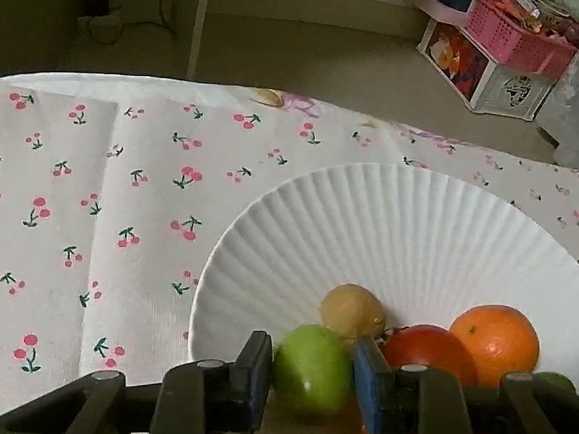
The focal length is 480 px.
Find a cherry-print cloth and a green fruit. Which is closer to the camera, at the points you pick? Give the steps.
Cherry-print cloth: pixel (16, 237), depth ≈ 20.3 cm
Green fruit: pixel (313, 362), depth ≈ 13.7 cm
Depths: 13.7 < 20.3
Closer: green fruit
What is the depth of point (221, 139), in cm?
28.3
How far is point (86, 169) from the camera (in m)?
0.243
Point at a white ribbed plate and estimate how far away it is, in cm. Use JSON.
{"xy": [431, 243], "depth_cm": 24.0}
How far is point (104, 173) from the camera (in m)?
0.245
